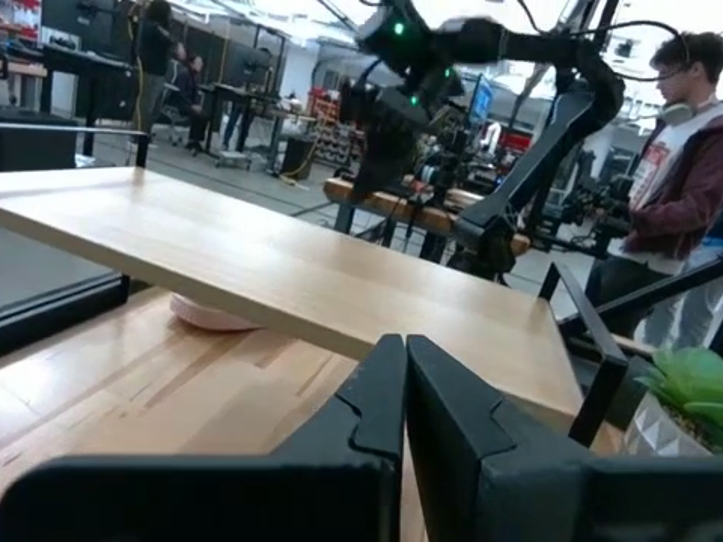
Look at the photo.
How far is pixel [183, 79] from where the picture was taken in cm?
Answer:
480
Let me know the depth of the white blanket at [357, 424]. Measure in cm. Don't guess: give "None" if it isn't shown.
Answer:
None
